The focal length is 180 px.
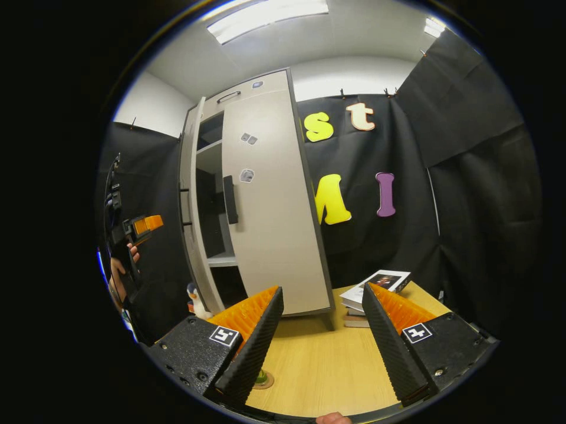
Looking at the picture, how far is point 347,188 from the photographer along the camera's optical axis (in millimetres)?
972

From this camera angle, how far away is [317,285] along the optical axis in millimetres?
433

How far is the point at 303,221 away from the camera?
1.485 feet

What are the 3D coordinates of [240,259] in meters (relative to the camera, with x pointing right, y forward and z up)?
(-0.122, 0.471, -0.147)

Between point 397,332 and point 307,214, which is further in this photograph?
point 307,214

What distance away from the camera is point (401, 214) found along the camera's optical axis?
0.900 m

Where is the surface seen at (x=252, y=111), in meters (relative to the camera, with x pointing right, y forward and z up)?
(-0.121, 0.487, 0.378)

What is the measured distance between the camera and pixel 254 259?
46.2cm

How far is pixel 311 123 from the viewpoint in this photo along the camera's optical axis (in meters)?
0.990

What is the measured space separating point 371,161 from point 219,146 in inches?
33.55

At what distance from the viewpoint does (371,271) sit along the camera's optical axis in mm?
939

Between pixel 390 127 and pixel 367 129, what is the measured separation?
18.4 centimetres

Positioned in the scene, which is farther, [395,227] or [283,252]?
[395,227]

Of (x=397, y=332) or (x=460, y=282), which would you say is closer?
(x=397, y=332)

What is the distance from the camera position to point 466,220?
0.557m

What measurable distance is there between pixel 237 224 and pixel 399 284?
53.4cm

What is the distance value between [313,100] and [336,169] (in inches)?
24.59
